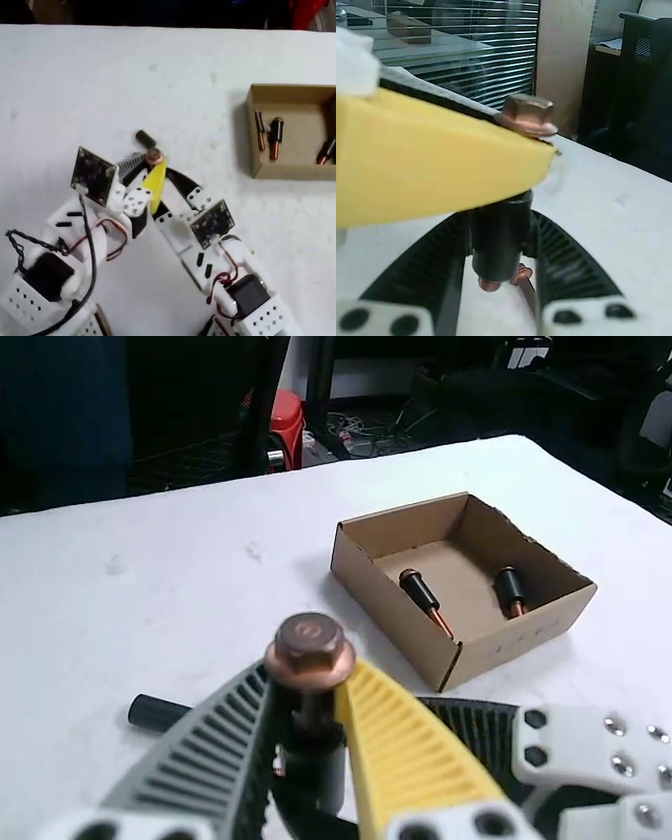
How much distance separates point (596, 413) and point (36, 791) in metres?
1.665

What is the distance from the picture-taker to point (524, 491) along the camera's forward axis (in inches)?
21.44

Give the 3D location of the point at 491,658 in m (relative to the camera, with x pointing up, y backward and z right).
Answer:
(-0.051, -0.324, 0.111)

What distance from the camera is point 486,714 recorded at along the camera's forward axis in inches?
5.06

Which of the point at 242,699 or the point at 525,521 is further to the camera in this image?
the point at 525,521

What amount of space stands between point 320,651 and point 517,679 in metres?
0.269

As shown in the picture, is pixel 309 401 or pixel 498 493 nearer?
pixel 498 493

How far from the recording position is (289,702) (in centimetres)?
11.3

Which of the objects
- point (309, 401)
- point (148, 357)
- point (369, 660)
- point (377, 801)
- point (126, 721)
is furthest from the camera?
point (309, 401)

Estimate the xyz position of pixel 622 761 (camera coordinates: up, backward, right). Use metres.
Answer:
(-0.041, -0.110, 0.068)

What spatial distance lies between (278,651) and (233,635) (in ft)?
0.706

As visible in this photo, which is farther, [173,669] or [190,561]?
[190,561]

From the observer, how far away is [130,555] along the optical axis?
35.9 centimetres

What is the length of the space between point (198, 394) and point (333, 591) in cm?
34.2

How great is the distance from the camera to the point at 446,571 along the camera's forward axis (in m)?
0.417

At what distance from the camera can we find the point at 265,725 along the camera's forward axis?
9.6 cm

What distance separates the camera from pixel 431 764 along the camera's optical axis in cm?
8.7

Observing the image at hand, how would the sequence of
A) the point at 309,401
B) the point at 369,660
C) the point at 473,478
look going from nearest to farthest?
the point at 369,660 < the point at 473,478 < the point at 309,401

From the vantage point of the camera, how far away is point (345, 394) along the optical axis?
6.196 feet

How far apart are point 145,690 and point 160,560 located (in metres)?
0.115

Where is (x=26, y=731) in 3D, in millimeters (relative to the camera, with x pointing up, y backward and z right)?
(-79, -253, -160)

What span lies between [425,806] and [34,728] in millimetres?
250

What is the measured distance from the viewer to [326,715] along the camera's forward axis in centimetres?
11.3
